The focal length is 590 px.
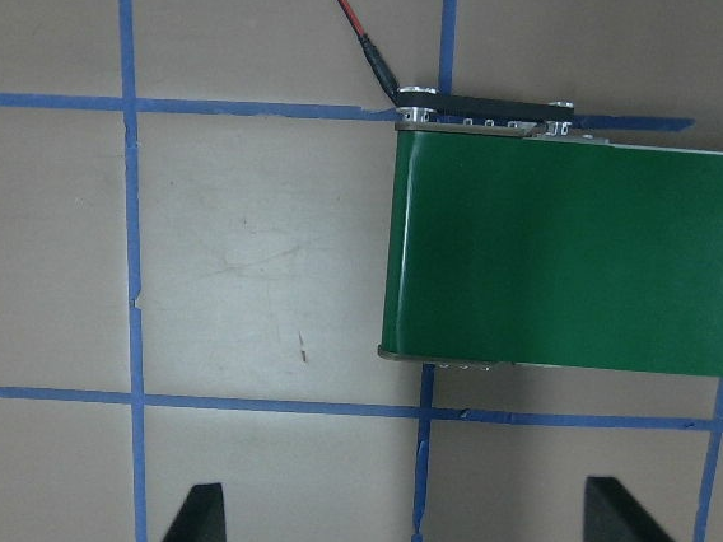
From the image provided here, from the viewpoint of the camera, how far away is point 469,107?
38.4cm

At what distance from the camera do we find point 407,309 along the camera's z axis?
39.8 cm

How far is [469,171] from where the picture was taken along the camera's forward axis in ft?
1.257

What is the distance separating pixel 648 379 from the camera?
48.0 centimetres

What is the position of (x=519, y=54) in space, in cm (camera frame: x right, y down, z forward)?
(11.7, -16.0, 44.0)

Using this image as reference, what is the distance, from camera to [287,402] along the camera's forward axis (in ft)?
1.604

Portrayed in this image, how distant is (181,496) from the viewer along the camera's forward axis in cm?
50.4

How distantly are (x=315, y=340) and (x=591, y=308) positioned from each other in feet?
0.690

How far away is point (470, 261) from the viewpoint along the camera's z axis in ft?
1.292

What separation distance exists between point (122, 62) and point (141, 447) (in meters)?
0.311

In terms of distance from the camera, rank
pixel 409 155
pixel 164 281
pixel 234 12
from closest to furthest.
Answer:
pixel 409 155
pixel 234 12
pixel 164 281

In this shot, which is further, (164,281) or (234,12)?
(164,281)

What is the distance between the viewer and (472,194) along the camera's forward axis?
386mm

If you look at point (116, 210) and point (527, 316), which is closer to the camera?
point (527, 316)

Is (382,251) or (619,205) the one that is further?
(382,251)

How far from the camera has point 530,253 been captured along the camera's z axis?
39.3 cm

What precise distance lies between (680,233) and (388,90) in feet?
0.734

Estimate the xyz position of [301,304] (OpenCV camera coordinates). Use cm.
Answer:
(-4.9, 2.7, 47.4)

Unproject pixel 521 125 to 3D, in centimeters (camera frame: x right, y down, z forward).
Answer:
(10.8, -9.8, 40.2)

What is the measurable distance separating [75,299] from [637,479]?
48.8 cm

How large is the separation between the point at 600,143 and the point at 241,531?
0.421m

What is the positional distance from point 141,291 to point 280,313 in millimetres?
113

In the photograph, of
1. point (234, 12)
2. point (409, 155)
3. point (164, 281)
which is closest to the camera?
point (409, 155)
